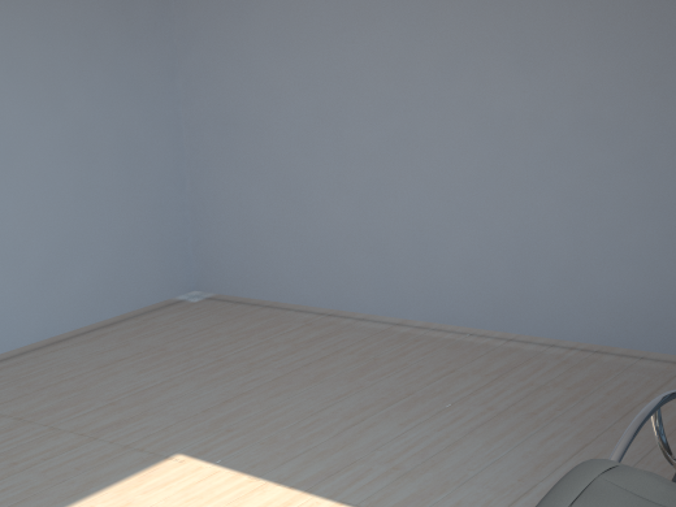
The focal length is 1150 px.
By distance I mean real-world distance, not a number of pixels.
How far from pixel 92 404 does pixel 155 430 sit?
1.83ft

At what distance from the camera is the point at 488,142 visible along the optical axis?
252 inches

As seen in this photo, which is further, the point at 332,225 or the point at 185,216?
the point at 185,216

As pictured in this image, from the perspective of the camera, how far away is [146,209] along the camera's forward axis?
24.4ft

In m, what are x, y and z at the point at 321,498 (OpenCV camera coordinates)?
(-0.06, 0.96, 4.50)

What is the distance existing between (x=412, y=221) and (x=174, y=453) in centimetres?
235

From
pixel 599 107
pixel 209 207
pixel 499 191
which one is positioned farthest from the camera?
pixel 209 207

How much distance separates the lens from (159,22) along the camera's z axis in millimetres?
7406

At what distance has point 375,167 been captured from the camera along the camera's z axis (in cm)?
685

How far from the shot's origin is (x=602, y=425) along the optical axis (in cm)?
518

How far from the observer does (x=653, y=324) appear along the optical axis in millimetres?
6060

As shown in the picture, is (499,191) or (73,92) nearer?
(499,191)

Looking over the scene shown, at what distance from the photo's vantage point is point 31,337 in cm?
673

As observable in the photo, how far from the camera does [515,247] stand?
643 cm

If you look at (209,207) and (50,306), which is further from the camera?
(209,207)

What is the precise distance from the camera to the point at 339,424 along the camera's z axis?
5.31 metres

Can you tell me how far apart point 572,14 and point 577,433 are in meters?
2.20

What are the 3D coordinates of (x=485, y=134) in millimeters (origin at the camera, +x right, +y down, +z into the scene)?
(805, -651, 6401)

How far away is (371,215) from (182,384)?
65.2 inches

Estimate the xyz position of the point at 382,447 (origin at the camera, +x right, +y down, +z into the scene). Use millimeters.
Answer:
(193, 844, 5008)

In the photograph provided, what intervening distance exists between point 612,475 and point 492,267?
3703 mm

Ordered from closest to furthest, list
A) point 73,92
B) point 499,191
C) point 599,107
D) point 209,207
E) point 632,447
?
point 632,447 < point 599,107 < point 499,191 < point 73,92 < point 209,207

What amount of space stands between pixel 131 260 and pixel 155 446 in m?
2.45
